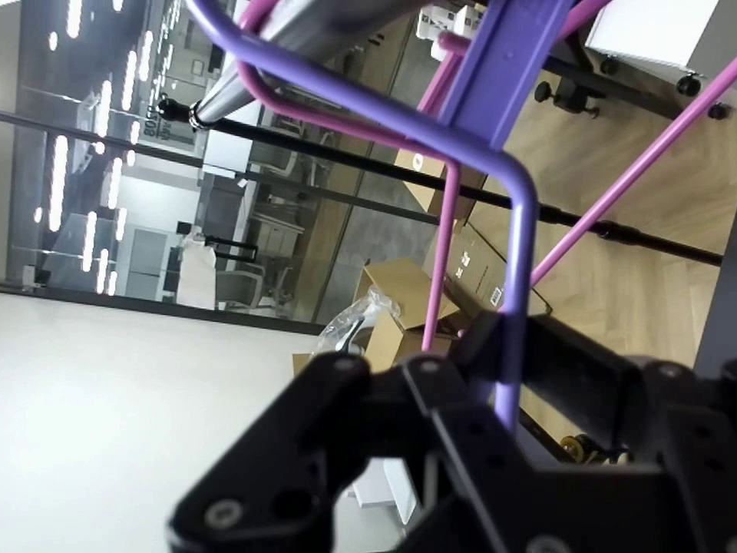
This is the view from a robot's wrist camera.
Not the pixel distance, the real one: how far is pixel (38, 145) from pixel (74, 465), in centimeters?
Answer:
Roughly 217cm in a straight line.
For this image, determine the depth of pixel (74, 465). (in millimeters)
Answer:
2614mm from the camera.
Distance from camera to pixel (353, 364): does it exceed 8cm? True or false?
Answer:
true
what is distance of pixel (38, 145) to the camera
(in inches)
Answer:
Depth: 148in.
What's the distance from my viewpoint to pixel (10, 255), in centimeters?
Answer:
383cm from the camera.
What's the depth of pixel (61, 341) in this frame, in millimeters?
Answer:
About 3432mm from the camera.
